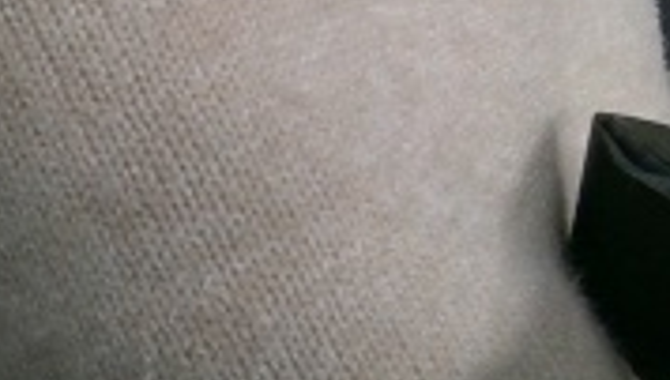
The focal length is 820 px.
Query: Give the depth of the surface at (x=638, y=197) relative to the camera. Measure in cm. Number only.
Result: 8.6
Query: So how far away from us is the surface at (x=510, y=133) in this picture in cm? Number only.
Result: 8.9
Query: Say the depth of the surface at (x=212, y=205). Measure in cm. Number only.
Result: 6.8
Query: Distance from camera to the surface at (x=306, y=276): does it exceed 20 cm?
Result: No
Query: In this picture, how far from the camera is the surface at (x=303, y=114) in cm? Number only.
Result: 7.1
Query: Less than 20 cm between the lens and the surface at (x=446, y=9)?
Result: Yes
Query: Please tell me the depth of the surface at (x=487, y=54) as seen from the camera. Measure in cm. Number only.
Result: 8.9
